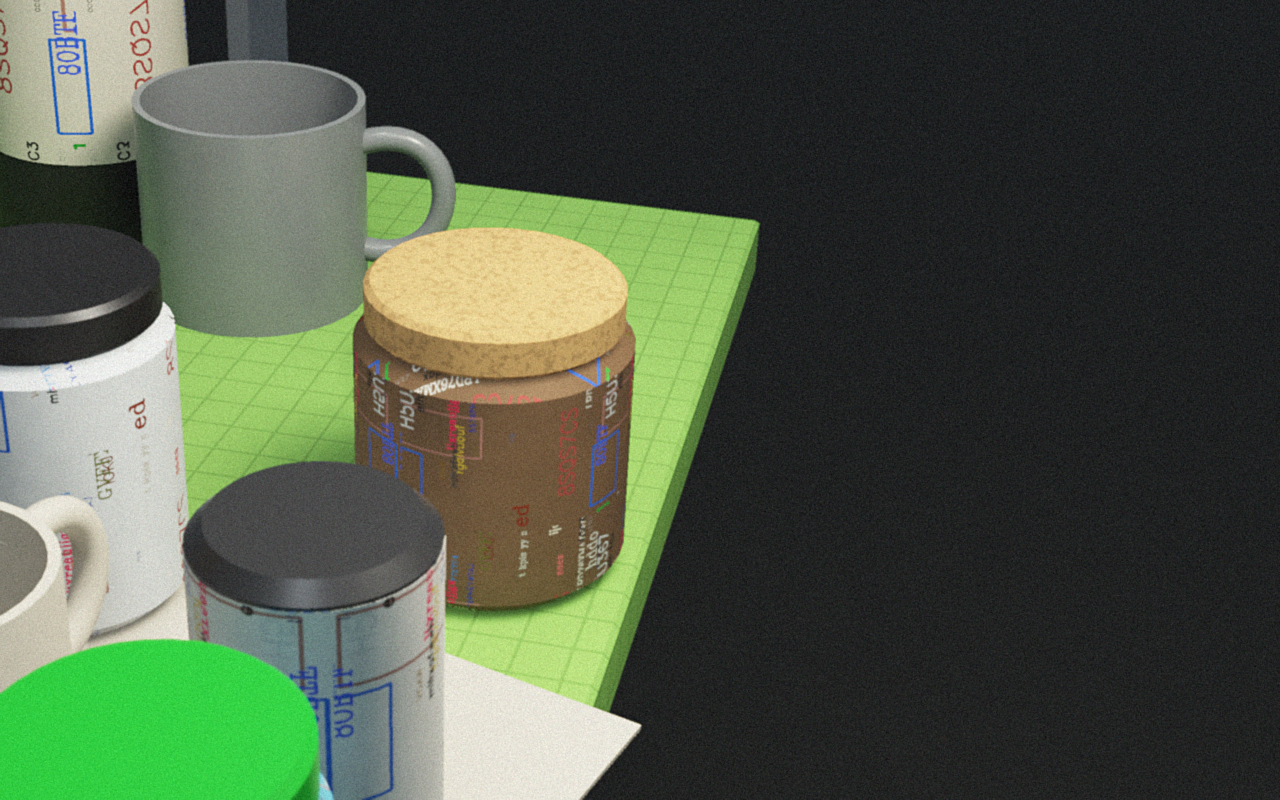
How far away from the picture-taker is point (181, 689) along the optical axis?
31.2 cm

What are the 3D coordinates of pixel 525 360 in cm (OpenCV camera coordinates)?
(-3.3, -1.2, 54.3)

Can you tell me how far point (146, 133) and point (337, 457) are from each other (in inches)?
6.19

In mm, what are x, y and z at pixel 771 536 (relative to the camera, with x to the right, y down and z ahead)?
(157, 163, 2227)

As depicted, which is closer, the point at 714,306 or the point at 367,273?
the point at 367,273

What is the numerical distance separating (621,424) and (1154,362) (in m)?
2.247

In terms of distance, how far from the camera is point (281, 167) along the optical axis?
71.2 cm

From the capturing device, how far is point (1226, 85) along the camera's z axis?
12.607 ft

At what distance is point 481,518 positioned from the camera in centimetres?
56.3

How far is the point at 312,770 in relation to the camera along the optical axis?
0.300 m

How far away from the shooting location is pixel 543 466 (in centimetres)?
55.8

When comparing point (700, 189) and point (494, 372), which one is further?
point (700, 189)

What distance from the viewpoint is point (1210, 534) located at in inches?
90.03

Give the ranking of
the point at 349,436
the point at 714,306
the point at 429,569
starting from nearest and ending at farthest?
the point at 429,569 < the point at 349,436 < the point at 714,306

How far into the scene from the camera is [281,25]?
3415mm

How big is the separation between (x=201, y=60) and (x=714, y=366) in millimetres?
3063

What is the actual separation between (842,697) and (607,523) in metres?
1.414

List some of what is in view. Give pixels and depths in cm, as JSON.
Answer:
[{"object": "mug", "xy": [265, 196], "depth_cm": 71.5}]
